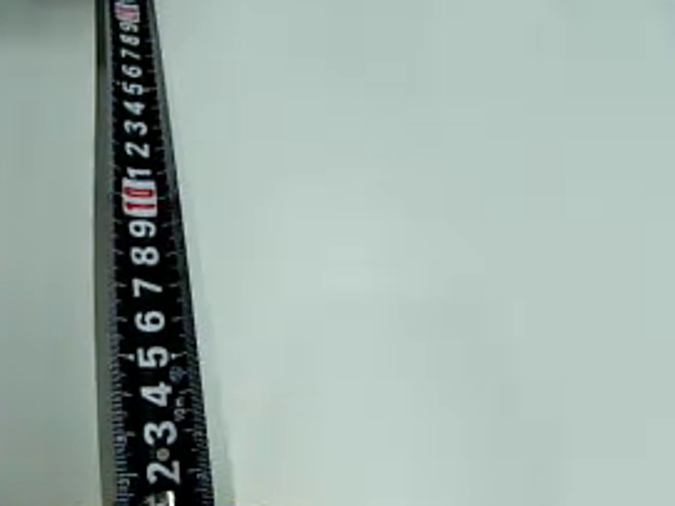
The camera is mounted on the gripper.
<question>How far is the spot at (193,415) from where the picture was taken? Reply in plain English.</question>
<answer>11.7 centimeters.</answer>
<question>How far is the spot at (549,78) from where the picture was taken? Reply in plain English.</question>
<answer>25.6 centimeters.</answer>
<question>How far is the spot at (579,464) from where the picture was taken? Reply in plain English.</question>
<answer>16.4 centimeters.</answer>
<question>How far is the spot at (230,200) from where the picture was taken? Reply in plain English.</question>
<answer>17.1 centimeters.</answer>
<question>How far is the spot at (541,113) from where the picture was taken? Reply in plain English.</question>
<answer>23.9 centimeters.</answer>
